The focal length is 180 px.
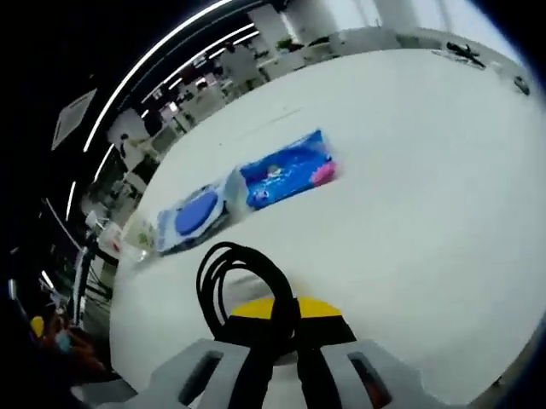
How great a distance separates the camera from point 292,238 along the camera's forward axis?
19.5cm

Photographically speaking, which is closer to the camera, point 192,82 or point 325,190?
point 325,190

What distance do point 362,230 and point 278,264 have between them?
3.61 inches

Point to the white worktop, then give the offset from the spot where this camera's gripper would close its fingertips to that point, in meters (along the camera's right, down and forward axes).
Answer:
[426, 196], offset (0.142, -0.073, 0.017)

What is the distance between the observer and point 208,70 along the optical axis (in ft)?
7.054

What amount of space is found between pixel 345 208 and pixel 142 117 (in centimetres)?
547.7

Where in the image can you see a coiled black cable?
(243, 281)

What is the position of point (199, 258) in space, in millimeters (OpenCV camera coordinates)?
(-121, 67, 244)

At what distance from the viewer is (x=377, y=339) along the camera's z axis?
0.336 ft

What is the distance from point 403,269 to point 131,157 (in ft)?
11.187

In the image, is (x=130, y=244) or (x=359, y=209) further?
(x=130, y=244)

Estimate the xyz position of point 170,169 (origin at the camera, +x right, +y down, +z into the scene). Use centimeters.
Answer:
(-45.7, -18.4, 63.3)

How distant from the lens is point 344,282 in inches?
5.67

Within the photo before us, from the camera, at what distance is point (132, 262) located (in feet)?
1.220

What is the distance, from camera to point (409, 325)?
0.315ft

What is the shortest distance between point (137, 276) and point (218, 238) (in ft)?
0.951

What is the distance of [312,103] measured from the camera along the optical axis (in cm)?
37.5

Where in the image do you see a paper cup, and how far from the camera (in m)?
(139,234), 0.283 m

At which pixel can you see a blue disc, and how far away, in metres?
(194,215), 0.292 metres

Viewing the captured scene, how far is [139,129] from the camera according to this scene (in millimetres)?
3259

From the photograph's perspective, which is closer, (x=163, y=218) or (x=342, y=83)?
(x=163, y=218)

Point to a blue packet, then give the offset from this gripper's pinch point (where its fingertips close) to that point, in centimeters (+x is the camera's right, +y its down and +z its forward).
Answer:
(286, 175), offset (-0.4, -10.8, 12.1)
